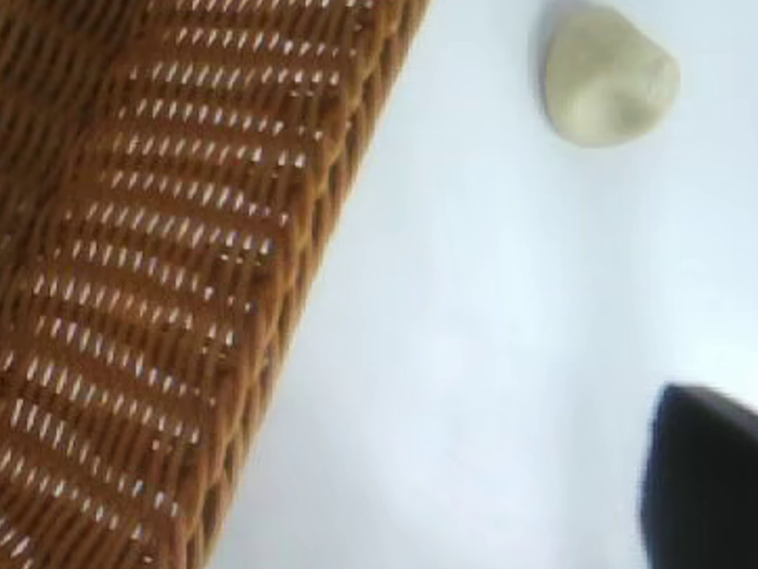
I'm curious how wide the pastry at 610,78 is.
Approximately 5.5 centimetres
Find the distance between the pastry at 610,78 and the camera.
Approximately 43.4 centimetres
